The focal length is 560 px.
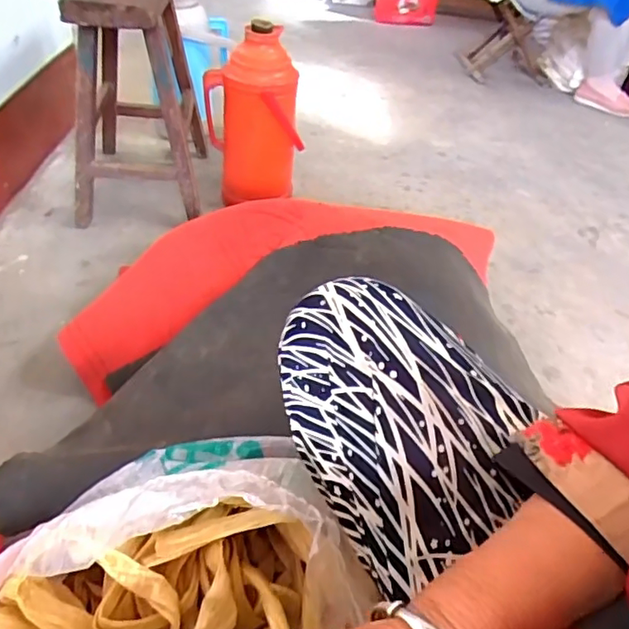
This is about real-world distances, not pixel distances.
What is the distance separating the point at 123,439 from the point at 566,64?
7.319 feet

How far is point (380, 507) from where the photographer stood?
0.363m

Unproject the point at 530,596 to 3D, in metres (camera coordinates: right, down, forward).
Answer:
(0.098, 0.128, 0.256)

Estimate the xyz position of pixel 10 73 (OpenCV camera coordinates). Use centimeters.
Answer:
(-61.1, -48.5, 110.8)

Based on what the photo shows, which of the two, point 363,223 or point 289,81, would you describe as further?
point 289,81

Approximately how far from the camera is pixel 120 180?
110.9cm

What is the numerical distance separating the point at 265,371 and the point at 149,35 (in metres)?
0.665

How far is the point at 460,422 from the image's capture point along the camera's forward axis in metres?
0.355

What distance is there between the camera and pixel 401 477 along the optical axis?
0.359 meters

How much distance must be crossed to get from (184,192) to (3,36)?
1.518ft

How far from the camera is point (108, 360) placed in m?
0.828

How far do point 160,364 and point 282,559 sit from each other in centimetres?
28.2

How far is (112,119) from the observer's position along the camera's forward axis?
1.312m

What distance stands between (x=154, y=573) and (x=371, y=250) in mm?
490

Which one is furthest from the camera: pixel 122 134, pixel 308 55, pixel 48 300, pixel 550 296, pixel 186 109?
pixel 308 55

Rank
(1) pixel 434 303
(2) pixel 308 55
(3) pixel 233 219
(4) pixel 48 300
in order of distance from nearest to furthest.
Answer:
(1) pixel 434 303 < (3) pixel 233 219 < (4) pixel 48 300 < (2) pixel 308 55

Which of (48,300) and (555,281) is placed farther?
(555,281)

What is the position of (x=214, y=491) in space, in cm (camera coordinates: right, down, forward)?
(-7.1, 12.5, 39.7)

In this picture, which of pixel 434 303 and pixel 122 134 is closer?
pixel 434 303

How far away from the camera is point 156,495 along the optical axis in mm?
403

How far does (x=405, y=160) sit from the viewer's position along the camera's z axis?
1.556 m

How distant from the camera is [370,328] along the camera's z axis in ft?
1.256

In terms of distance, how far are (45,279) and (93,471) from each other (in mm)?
661
